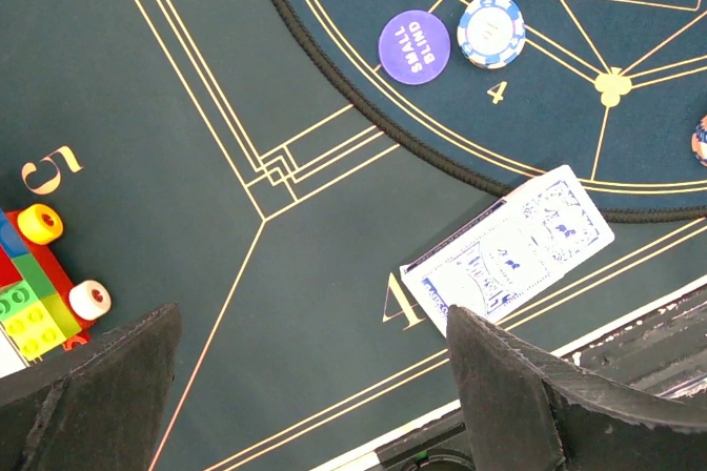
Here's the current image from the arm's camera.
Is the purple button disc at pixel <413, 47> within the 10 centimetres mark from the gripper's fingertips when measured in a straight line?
No
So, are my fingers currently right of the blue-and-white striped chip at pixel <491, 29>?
No
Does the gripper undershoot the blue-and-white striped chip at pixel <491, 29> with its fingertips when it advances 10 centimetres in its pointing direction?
Yes
